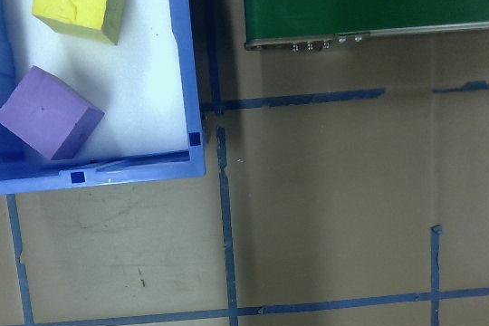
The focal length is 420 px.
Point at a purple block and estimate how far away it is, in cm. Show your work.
Location: (45, 112)
Endpoints: (14, 89), (84, 141)
Size in the image = √((84 - 14)² + (141 - 89)²) = 87 px
Physical size ≈ 7.7 cm
Depth = focal length × physical size / size in the image = 420 × 7.7 / 87 = 37.2 cm
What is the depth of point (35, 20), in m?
0.412
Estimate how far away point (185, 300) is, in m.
0.491
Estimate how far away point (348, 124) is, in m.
0.461
